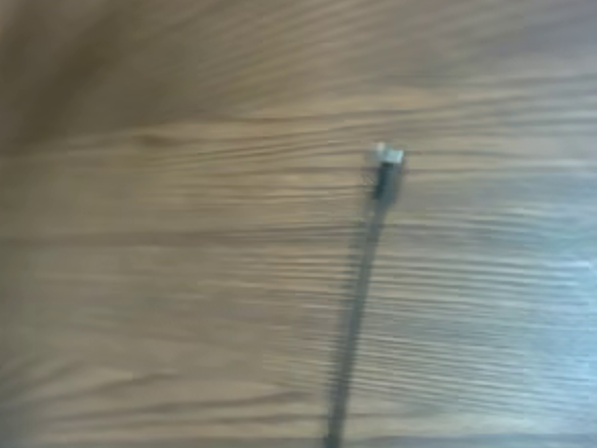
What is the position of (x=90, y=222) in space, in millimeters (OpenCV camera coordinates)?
(-147, -1, 460)

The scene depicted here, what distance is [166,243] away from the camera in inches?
16.55

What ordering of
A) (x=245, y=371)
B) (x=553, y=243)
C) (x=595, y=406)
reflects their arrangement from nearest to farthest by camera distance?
(x=595, y=406), (x=553, y=243), (x=245, y=371)

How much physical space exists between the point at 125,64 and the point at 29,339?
212 mm

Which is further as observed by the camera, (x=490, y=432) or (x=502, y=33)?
(x=502, y=33)

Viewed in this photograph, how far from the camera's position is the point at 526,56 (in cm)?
32.6

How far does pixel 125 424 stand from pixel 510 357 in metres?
0.242

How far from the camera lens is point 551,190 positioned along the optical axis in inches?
12.10

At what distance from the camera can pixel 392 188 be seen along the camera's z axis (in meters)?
0.348

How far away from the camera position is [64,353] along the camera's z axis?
44.9 cm

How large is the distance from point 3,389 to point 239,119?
273 millimetres

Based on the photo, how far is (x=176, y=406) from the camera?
0.390 meters

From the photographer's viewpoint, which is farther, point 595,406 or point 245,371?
point 245,371

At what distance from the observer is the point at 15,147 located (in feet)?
1.711

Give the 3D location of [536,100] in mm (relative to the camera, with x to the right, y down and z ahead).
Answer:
(110, -57, 319)

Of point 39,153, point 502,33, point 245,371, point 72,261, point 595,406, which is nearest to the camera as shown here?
point 595,406

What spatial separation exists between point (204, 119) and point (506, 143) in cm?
18.9

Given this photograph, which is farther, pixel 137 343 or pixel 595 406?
pixel 137 343

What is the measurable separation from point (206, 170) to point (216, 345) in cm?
11.0

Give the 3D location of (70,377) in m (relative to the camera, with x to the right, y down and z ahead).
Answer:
(-0.158, 0.106, 0.441)

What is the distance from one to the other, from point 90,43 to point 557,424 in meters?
0.406

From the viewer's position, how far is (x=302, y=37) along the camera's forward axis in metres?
0.396

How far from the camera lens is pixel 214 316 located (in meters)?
0.389
